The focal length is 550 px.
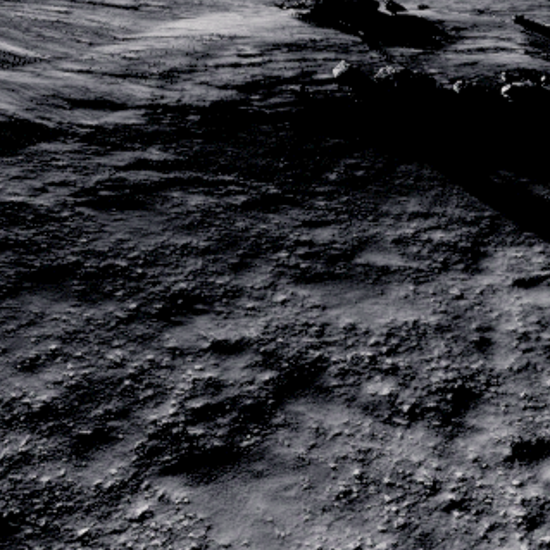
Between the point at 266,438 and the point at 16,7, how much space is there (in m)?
21.5

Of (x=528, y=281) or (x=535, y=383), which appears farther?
(x=528, y=281)

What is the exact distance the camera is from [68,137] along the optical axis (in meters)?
12.8

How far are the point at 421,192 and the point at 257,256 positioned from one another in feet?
16.0

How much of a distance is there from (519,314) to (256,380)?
483 cm

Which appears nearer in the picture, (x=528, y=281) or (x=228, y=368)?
(x=228, y=368)

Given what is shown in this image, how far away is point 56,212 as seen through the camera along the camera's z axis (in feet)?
32.0

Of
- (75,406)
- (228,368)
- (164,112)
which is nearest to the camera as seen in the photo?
(75,406)

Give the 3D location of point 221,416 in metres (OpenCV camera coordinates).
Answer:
(-0.66, 1.71, 6.82)

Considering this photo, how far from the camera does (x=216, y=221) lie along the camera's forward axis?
34.7ft

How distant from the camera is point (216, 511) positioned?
227 inches

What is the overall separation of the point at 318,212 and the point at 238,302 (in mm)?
3656

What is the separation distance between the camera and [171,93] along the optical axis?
16122 mm

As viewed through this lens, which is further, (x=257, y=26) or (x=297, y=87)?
(x=257, y=26)

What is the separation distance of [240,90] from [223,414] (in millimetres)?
12118

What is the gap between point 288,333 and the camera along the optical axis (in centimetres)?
826

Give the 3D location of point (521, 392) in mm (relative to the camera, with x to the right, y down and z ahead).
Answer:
(3440, 1621, 7775)

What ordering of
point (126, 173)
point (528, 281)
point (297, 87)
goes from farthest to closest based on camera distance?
point (297, 87)
point (126, 173)
point (528, 281)

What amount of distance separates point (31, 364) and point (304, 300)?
4.12 m

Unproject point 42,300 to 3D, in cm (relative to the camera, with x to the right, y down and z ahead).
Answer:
(-334, 35, 793)

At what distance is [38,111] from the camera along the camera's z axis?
13601 millimetres

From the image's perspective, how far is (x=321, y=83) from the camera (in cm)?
1697

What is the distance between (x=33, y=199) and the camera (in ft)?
32.8
